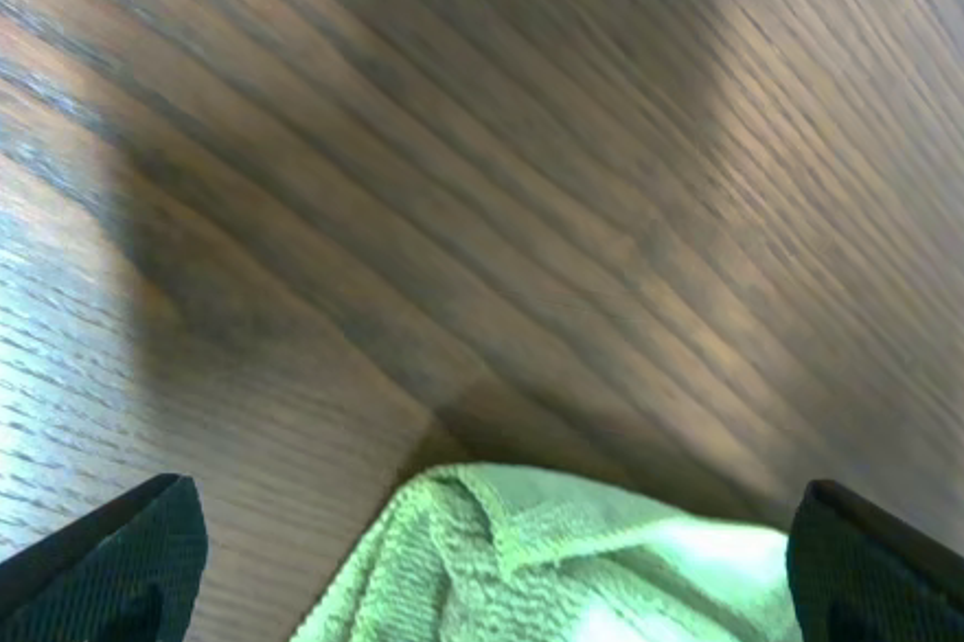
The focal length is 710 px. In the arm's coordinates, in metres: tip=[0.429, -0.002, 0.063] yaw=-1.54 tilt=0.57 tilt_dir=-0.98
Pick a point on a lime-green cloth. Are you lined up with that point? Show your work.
Lime-green cloth: pixel (515, 559)
Where the gripper would land: (329, 365)
Gap right in the picture ≈ 0.039 m
Gap up in the picture ≈ -0.050 m
Picture right, in the arm's axes = (cos(yaw), sin(yaw)) = (cos(-1.54), sin(-1.54)) = (0.031, -1.000)
Picture up, in the arm's axes = (-sin(yaw), cos(yaw)) = (1.000, 0.031)
Move = gap right * picture right + gap up * picture up = 0.039 * (0.031, -1.000) + (-0.050) * (1.000, 0.031) = (-0.049, -0.041) m
New position = tip + move = (0.429, -0.002) + (-0.049, -0.041) = (0.380, -0.043) m
Length of the move = sqrt((-0.049)^2 + (-0.041)^2) = 0.064 m
Lined up (within 0.02 m)? 0.064 >= 0.02, so no
